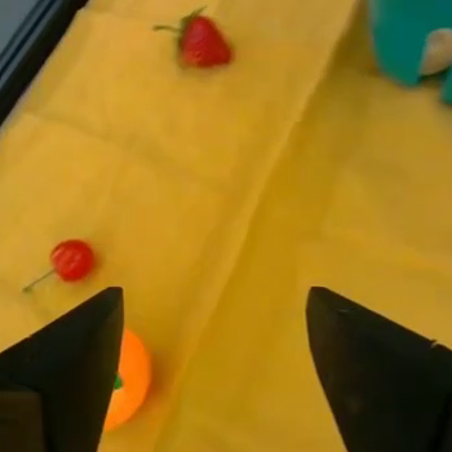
How far in the gripper's pointing direction does the cherry lie beyond the fingertips? Roughly is fine.

132 mm

lateral offset of the cherry from the gripper fingers? Roughly is fine.

left by 69 mm

Where is the strawberry vertically relative to where my hand is pointing, in the wrist camera image? Roughly is fine.

up by 83 mm

Distance from the jaw tips to the strawberry along the approach axis? Roughly is fine.

210 mm

